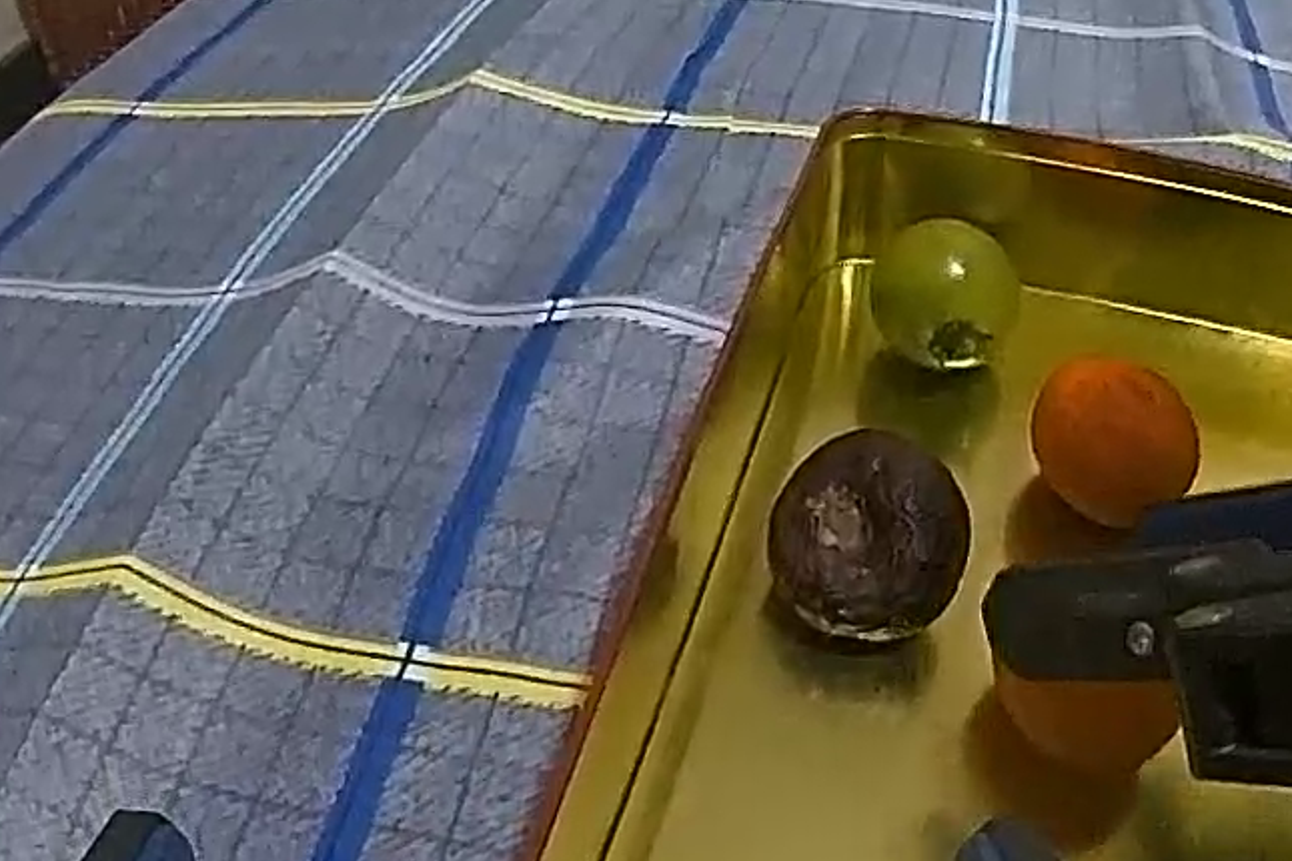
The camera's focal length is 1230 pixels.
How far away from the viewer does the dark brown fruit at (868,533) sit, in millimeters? Depth: 226 mm.
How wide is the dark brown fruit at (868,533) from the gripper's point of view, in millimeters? I'd estimate 39 mm.
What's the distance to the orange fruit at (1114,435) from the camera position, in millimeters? 235 mm or so.
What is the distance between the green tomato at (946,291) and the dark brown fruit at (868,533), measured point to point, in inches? 2.9 in or so.
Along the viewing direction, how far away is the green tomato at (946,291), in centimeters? 26.8 cm.
